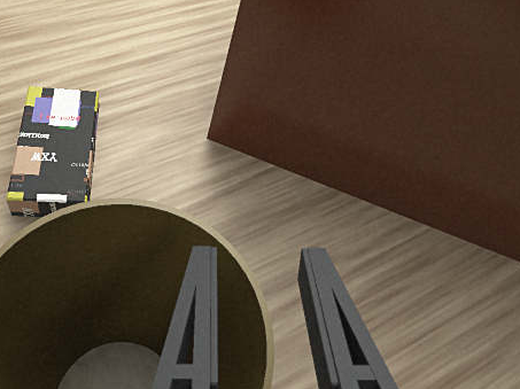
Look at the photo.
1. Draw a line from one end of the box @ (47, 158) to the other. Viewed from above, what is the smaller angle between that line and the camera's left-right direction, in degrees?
86
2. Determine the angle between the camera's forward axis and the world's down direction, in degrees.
32
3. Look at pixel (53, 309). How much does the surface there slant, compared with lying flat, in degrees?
84
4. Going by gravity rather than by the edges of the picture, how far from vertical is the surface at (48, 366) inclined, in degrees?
11
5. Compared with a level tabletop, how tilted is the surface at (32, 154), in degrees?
0
